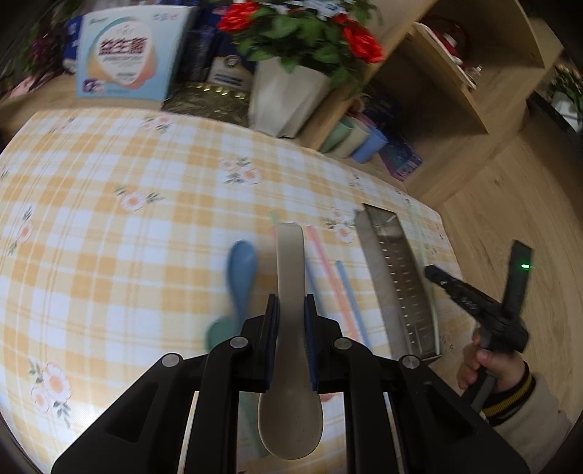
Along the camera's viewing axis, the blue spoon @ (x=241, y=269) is 23 centimetres out.
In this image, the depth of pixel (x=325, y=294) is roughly 28 centimetres.
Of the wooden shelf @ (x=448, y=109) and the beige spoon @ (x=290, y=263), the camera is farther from the wooden shelf.
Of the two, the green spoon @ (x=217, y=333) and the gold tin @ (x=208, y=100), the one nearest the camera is the green spoon.
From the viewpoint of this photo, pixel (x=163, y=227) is 23 centimetres away.
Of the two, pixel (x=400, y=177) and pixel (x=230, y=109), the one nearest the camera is pixel (x=230, y=109).
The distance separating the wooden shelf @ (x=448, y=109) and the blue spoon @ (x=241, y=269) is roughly 80 centimetres.
